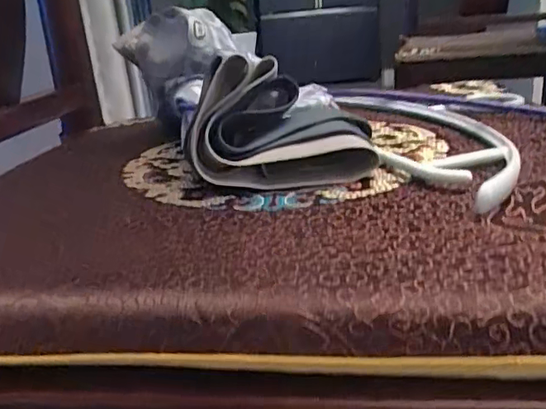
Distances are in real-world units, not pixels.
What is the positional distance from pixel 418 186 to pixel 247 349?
14.5 centimetres

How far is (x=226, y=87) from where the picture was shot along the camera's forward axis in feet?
0.99

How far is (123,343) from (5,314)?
1.99 inches

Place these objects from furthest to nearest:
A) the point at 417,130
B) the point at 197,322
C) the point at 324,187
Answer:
the point at 417,130, the point at 324,187, the point at 197,322

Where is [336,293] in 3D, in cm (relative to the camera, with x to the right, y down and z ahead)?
(2.3, 3.2, 18.6)

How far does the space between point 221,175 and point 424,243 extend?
0.439ft

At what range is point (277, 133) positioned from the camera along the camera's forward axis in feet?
1.03

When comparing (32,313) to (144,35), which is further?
(144,35)

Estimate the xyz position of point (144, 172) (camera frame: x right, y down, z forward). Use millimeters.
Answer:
(-89, -22, 363)

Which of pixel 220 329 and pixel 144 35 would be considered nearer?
pixel 220 329

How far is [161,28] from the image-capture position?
0.43 metres

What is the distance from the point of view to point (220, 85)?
0.988 feet

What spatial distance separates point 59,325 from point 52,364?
1.8 centimetres

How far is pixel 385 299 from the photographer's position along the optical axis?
0.18 meters

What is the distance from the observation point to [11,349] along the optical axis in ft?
0.66

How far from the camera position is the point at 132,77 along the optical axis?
152.4 centimetres

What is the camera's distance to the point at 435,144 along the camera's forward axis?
366 millimetres

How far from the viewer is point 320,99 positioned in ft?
1.22

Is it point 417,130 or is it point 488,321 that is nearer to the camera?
point 488,321

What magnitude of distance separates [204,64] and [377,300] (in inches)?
10.71

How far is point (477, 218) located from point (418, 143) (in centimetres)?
14.5

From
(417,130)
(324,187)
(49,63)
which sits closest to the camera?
(324,187)

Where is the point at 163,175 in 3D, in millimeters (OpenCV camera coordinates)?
(-75, -20, 357)
